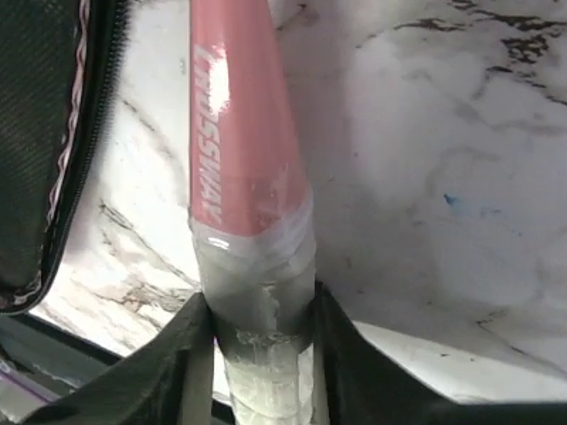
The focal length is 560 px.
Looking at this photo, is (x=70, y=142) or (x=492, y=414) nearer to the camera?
(x=492, y=414)

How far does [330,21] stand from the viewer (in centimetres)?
8.9

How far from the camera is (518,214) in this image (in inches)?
3.77

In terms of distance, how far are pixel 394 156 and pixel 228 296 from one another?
44mm

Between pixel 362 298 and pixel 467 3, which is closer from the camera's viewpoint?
pixel 467 3

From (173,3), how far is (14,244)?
12.6 cm

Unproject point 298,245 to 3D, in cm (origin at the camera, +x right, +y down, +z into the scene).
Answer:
(0.3, 0.6, 10.7)

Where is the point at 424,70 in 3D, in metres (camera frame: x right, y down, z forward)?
(0.022, -0.022, 0.086)

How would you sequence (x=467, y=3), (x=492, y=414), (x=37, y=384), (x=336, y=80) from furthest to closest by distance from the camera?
(x=37, y=384)
(x=336, y=80)
(x=467, y=3)
(x=492, y=414)

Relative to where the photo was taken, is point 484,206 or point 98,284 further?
point 98,284

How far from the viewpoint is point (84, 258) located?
0.724 ft

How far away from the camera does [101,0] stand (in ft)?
0.360

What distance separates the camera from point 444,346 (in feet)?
0.442

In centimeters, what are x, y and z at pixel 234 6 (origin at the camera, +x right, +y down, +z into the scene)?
(-0.6, -2.7, 7.4)

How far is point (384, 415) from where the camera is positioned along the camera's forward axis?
0.228ft

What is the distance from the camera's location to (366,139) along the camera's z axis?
102 millimetres

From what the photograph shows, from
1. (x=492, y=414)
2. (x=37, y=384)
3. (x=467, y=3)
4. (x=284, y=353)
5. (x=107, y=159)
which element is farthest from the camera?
(x=37, y=384)

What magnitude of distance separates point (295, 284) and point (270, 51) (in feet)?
0.168

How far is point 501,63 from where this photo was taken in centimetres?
7.9

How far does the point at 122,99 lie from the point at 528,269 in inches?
3.81

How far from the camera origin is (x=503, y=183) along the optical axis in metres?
0.093

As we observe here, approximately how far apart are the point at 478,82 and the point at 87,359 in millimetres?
316

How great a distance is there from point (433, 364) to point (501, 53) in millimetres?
90
